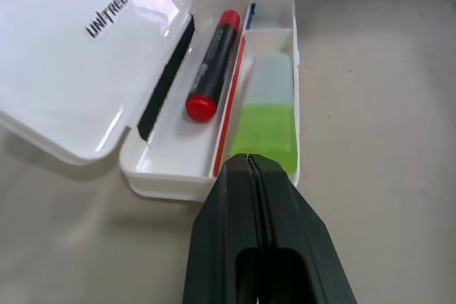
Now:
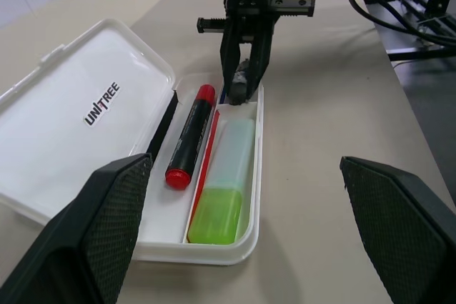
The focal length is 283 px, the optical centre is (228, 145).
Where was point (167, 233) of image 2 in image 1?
[186, 169]
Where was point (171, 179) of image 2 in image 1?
[194, 108]
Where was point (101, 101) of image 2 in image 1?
[105, 12]
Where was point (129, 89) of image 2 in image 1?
[139, 6]
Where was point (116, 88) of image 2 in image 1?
[123, 0]
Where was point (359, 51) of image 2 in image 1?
out of view
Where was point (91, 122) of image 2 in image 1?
[94, 35]
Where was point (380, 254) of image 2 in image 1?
on the gripper
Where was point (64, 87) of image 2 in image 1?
out of view
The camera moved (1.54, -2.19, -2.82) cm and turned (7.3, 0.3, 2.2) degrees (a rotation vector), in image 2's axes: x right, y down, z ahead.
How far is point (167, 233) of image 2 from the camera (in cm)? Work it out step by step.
In image 1: (186, 169)
Lens distortion: small
With the camera's turn undone = (186, 169) rotated by (-7.3, -0.3, -2.2) degrees = (185, 208)
Parallax in y = 208 - 233 = -25 px
Pixels from centre = 208 - 145 = 63 px
Depth = (focal length × move down - pixels from centre × move ahead) / parallax = (283 × (-2.19) - 63 × (-2.82)) / (-25) = (-619.77 - (-177.66)) / (-25) = -442.11 / (-25) = 17.7 cm
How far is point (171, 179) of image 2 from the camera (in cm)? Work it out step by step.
In image 1: (194, 108)
Lens distortion: small
With the camera's turn undone = (194, 108) rotated by (-7.3, -0.3, -2.2) degrees = (192, 146)
Parallax in y = 146 - 179 = -33 px
Pixels from centre = 146 - 145 = 1 px
Depth = (focal length × move down - pixels from centre × move ahead) / parallax = (283 × (-2.19) - 1 × (-2.82)) / (-33) = (-619.77 - (-2.82)) / (-33) = -616.95 / (-33) = 18.7 cm
